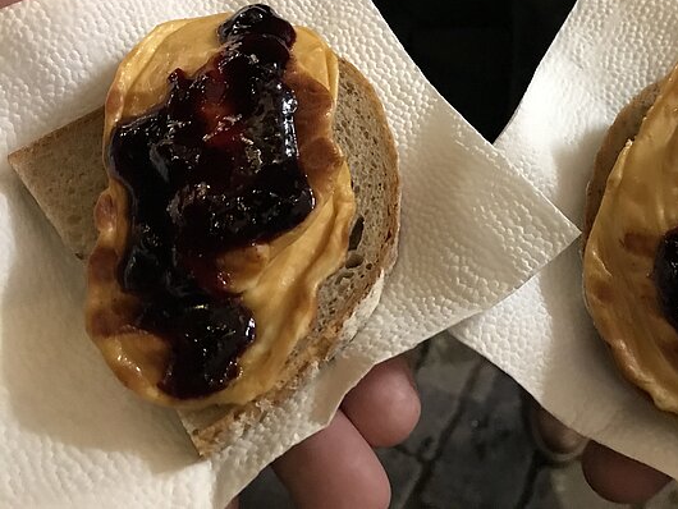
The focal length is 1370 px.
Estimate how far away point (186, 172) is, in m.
0.325
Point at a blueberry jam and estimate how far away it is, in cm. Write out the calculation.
Position in the image: (209, 197)
Edges: (170, 393), (251, 5)
Size in the image = sqrt((251 - 170)**2 + (393 - 5)**2) = 396 px
Physical size ~ 9.4 cm
Depth = focal length * physical size / size in the image = 1370 * 9.4 / 396 = 32.5 cm
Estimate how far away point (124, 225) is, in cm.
33.3
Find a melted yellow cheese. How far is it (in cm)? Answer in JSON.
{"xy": [676, 200], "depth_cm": 33.8}
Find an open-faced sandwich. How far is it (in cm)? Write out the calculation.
Position in the image: (225, 212)
Edges: (198, 450), (244, 9)
Size in the image = sqrt((244 - 198)**2 + (450 - 9)**2) = 443 px
Physical size ~ 10.8 cm
Depth = focal length * physical size / size in the image = 1370 * 10.8 / 443 = 33.4 cm
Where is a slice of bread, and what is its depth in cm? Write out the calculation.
Position in the image: (339, 294)
Edges: (13, 168), (393, 264)
Size in the image = sqrt((393 - 13)**2 + (264 - 168)**2) = 392 px
Physical size ~ 10.0 cm
Depth = focal length * physical size / size in the image = 1370 * 10.0 / 392 = 34.9 cm
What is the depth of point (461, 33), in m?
0.438
